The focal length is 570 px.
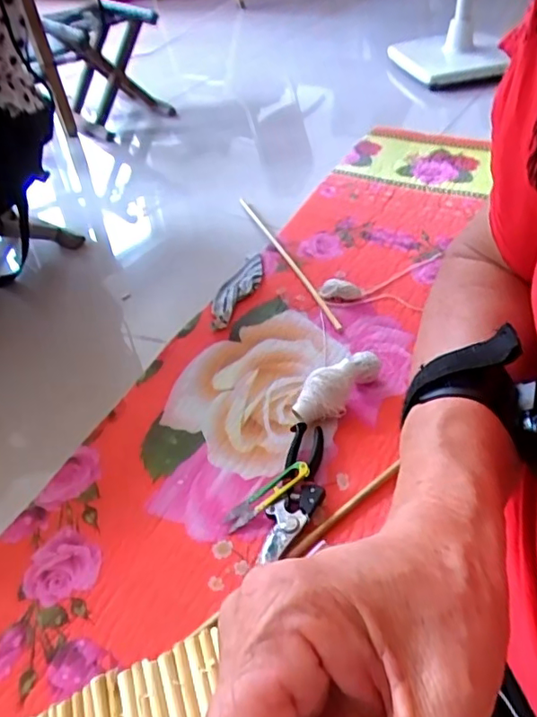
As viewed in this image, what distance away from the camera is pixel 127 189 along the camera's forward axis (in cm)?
200.6

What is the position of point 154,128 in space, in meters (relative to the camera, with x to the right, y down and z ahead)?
(-0.382, -0.768, 1.913)

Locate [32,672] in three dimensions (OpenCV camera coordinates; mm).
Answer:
(-237, 315, 576)

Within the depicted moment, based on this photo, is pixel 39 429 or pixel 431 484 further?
pixel 39 429

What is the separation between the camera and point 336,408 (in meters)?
0.76

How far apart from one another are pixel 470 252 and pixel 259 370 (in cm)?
55.9

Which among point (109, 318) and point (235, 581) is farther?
point (109, 318)

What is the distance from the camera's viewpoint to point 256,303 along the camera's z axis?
3.244 ft

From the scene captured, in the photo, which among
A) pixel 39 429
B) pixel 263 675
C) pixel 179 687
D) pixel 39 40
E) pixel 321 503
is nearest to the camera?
pixel 263 675

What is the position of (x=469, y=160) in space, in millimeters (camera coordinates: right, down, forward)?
(490, -484, 1400)

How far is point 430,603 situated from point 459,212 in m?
1.17

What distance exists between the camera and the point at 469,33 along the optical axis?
1.99m

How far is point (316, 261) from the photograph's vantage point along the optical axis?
110.9 cm

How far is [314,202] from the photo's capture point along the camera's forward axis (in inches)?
51.31

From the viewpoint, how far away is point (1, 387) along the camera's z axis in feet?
3.95

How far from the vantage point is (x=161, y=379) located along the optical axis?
88.8cm

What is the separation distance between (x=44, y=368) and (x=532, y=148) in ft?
3.87

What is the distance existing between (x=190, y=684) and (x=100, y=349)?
1129mm

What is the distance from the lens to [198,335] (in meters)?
0.94

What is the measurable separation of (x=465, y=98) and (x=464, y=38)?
0.27 meters

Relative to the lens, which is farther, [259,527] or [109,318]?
[109,318]

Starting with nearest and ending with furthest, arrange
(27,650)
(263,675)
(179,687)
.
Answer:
(263,675) → (179,687) → (27,650)

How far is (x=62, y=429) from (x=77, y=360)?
17.1 cm
